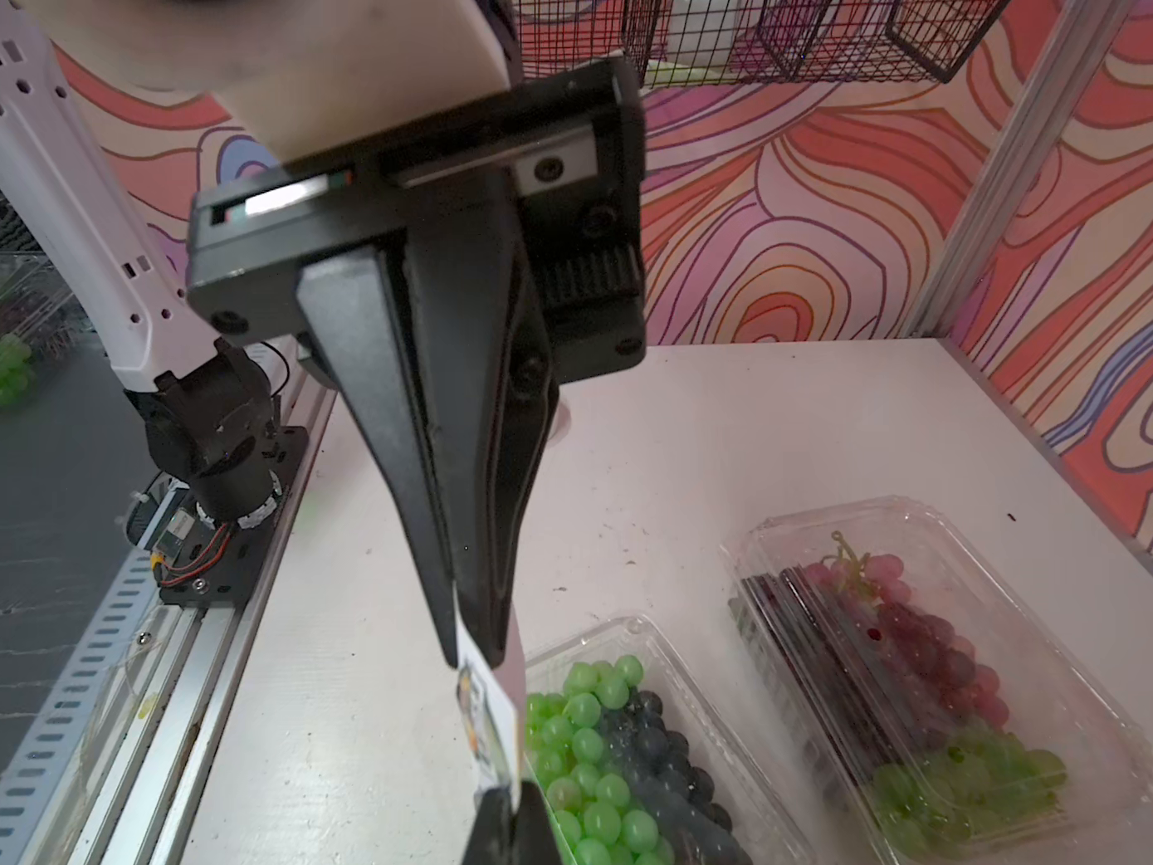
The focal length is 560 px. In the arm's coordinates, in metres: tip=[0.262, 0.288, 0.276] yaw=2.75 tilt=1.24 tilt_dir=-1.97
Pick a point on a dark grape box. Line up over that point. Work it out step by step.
Dark grape box: pixel (978, 752)
Spot straight below the gripper: below the image
Gap right in the image ≈ 0.273 m
Gap up in the image ≈ 0.101 m
Image right, in the arm's axes = (cos(yaw), sin(yaw)) = (cos(2.75), sin(2.75)) = (-0.924, 0.382)
Image up, in the arm's axes = (-sin(yaw), cos(yaw)) = (-0.382, -0.924)
Move = gap right · image right + gap up · image up = 0.273 · (-0.924, 0.382) + 0.101 · (-0.382, -0.924) = (-0.291, 0.011) m
Target = tip + move = (0.262, 0.288) + (-0.291, 0.011) = (-0.029, 0.299) m
Distance to move = √((-0.291)² + 0.011²) = 0.291 m
Lined up before the move (within 0.02 m)? 0.291 ≥ 0.02, so no
